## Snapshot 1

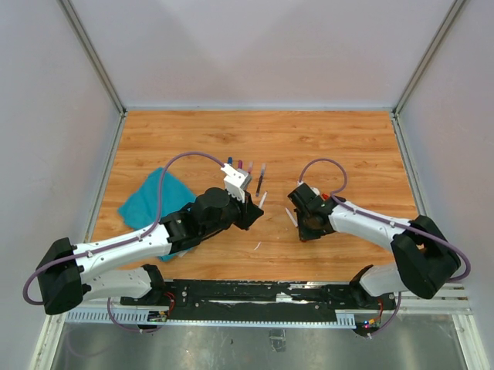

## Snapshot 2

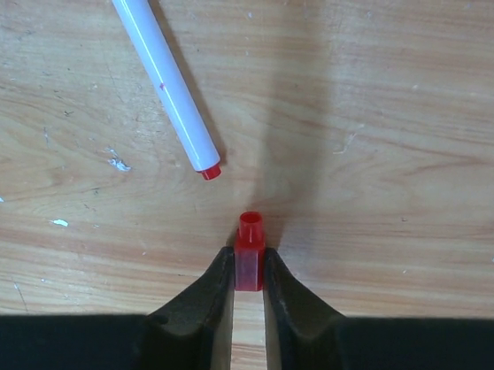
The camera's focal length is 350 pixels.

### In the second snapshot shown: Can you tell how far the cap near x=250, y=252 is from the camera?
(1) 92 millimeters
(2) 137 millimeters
(2)

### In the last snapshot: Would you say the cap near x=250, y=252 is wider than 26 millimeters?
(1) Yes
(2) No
(2)

